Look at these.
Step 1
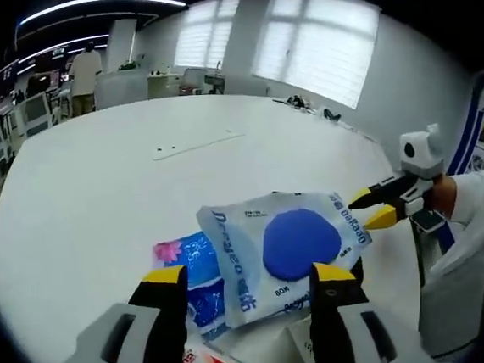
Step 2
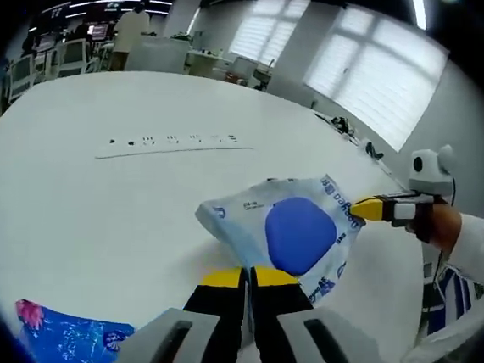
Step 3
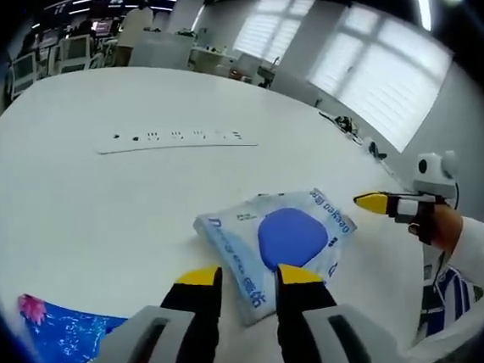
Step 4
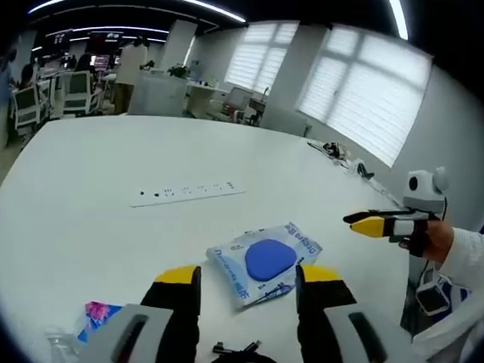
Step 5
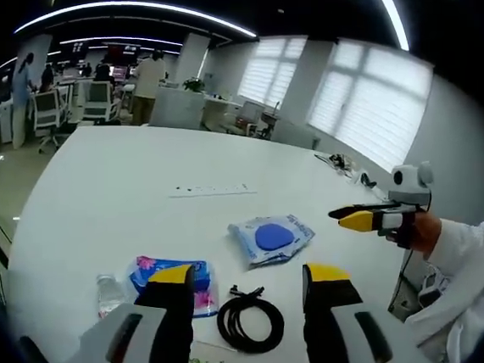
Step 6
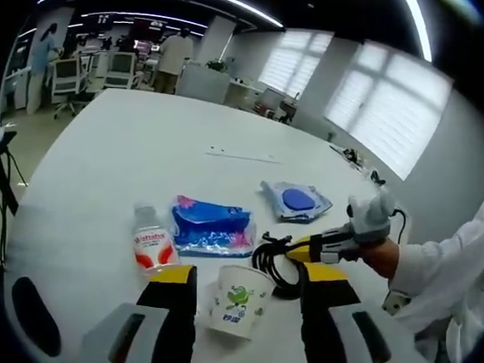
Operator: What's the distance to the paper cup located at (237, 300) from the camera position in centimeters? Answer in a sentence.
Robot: The distance between the camera and the paper cup located at (237, 300) comes out to 15.7 centimetres.
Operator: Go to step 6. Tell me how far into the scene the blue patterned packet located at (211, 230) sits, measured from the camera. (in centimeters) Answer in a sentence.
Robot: Seen from the camera, the blue patterned packet located at (211, 230) lies at a depth of 27.3 centimetres.
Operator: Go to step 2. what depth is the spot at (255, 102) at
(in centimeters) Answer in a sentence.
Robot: Looking through the camera, the spot at (255, 102) is about 69.3 centimetres away.
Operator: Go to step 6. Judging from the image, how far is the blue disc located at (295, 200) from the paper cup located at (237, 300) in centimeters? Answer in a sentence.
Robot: Measured in 3D, the distance from the blue disc located at (295, 200) to the paper cup located at (237, 300) is 33.0 centimetres.
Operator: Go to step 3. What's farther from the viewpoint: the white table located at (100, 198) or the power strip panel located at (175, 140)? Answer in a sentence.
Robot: Between the white table located at (100, 198) and the power strip panel located at (175, 140), the object deeper in the scene is the power strip panel.
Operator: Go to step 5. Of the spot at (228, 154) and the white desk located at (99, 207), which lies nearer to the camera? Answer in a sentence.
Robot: Of the two, the spot at (228, 154) and the white desk located at (99, 207), the one nearest the camera is the white desk located at (99, 207).
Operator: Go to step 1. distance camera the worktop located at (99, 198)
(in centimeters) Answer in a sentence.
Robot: Measured from the camera, the worktop located at (99, 198) is 21.3 centimetres away.
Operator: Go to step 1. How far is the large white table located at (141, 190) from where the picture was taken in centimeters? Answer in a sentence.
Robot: The large white table located at (141, 190) has a depth from the camera of 25.2 centimetres.
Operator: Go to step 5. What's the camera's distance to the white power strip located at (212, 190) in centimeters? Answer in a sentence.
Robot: In camera coordinates, the white power strip located at (212, 190) has a depth of 52.8 centimetres.
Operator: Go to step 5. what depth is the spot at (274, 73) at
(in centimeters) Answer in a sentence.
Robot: The range from the camera to the spot at (274, 73) is 331.3 centimetres.
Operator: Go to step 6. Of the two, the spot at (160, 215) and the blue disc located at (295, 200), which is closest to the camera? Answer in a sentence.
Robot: The spot at (160, 215) and the blue disc located at (295, 200) differ in depth, and the closer of them is the spot at (160, 215).
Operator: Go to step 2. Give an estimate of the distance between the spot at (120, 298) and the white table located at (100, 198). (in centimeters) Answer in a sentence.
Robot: A straight line from the spot at (120, 298) to the white table located at (100, 198) would be 10.9 centimetres long.
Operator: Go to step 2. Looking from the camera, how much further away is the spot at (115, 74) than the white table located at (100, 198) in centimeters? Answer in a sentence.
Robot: The front-to-back separation from the white table located at (100, 198) back to the spot at (115, 74) is 31.6 centimetres.
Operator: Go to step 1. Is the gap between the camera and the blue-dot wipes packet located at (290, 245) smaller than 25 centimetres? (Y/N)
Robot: Y
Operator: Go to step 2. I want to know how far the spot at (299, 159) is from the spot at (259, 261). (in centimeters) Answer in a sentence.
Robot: A straight line from the spot at (299, 159) to the spot at (259, 261) would be 33.5 centimetres long.
